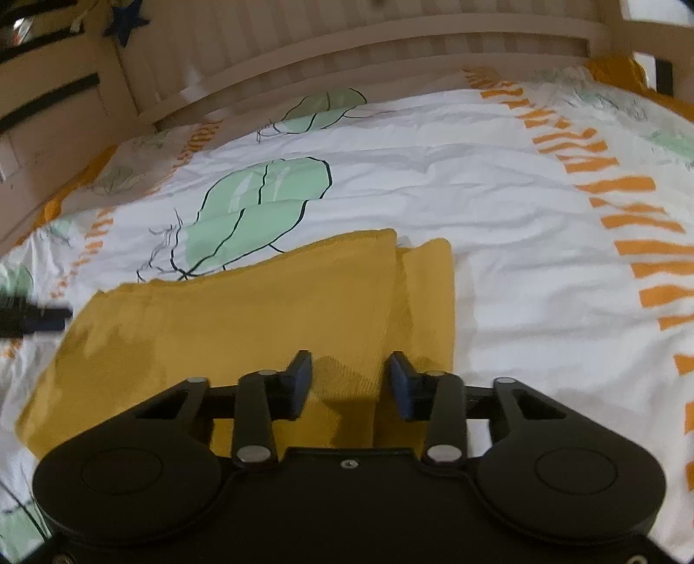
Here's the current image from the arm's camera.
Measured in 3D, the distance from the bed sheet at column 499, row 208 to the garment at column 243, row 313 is 21.4 cm.
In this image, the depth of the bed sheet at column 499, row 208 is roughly 24.1 cm.
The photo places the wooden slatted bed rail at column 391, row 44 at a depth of 79.6 cm.
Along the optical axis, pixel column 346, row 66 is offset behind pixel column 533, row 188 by 62.5 cm.
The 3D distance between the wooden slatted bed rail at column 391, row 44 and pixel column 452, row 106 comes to 57.9 cm.
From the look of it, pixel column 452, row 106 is 44.5 cm from the camera.
